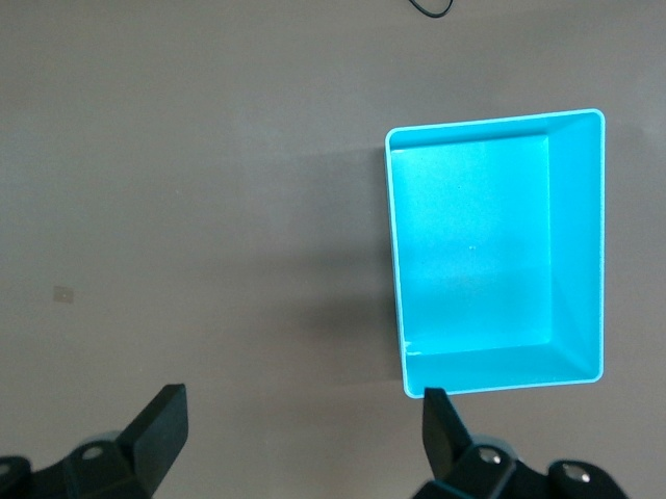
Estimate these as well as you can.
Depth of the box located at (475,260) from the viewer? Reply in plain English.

It's roughly 56.0 cm from the lens.

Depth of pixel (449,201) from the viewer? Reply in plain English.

It's roughly 55.1 cm from the lens.

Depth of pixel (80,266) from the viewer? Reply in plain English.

It's roughly 56.2 cm from the lens.

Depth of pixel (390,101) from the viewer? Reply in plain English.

It's roughly 53.1 cm from the lens.

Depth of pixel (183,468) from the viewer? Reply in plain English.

It's roughly 59.9 cm from the lens.

